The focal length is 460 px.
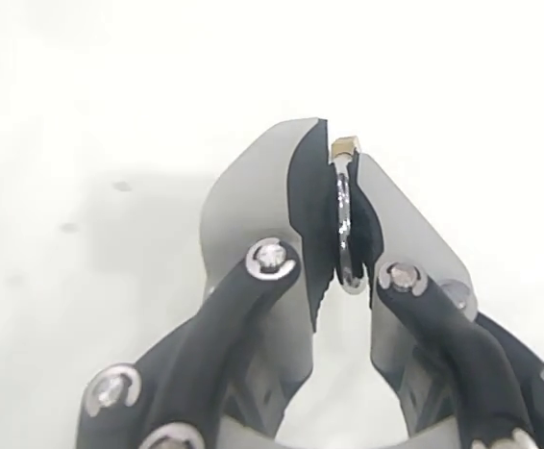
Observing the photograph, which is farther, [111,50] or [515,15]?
[515,15]

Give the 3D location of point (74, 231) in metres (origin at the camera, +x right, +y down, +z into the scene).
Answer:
(-0.070, 0.002, 0.179)

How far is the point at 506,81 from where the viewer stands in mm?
202

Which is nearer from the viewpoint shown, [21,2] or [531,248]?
[21,2]

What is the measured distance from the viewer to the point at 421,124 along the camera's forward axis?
0.646 feet

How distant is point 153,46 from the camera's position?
177mm

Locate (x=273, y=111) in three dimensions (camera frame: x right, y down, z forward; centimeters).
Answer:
(0.0, -4.6, 18.7)

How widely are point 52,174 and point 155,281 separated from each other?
0.053 meters

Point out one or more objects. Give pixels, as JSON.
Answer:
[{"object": "shackle", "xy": [346, 231]}]

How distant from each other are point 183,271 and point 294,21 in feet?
0.362

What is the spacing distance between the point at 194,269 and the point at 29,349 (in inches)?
2.42

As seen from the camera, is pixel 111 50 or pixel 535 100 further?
pixel 535 100

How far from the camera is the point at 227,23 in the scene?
18.1 centimetres

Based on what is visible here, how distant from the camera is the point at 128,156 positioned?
17.9 cm

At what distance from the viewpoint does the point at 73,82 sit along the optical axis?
174mm

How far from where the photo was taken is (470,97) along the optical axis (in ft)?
0.655

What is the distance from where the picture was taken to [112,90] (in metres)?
0.176

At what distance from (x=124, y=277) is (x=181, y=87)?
0.243 ft
